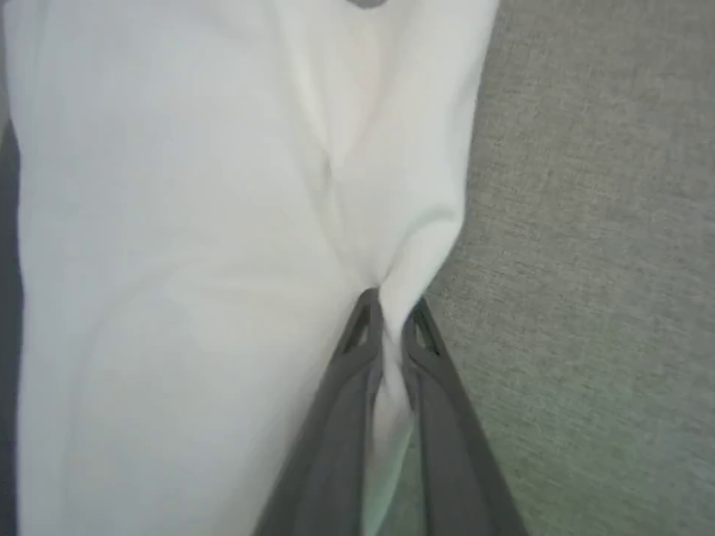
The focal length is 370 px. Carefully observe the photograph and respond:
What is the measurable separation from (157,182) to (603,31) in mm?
171

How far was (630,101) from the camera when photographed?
10.8 cm

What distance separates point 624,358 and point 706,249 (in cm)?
3.9

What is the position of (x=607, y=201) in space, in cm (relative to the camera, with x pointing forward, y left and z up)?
(10.4, -7.4, 2.0)

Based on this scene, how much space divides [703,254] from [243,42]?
0.17 meters

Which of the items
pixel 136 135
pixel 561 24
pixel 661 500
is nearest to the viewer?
pixel 661 500

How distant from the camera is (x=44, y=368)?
0.476 feet

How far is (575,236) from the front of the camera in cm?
10.5

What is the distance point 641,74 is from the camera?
0.357ft

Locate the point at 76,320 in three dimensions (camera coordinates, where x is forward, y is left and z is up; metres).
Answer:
(0.147, 0.111, -0.021)

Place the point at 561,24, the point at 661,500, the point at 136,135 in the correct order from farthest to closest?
the point at 136,135 → the point at 561,24 → the point at 661,500

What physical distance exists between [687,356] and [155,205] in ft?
0.61

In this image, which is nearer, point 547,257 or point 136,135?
point 547,257

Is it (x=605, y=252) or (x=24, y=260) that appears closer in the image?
(x=605, y=252)

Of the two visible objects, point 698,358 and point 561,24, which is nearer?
point 698,358

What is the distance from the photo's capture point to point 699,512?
0.09m

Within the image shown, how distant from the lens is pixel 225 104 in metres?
0.14

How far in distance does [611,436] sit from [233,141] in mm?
156

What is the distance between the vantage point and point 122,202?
15.0 cm

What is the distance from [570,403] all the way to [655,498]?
0.03 m

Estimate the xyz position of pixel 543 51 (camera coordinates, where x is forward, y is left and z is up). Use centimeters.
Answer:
(11.9, -6.3, 7.3)

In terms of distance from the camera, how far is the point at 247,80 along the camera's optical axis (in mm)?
138

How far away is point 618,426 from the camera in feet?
0.31
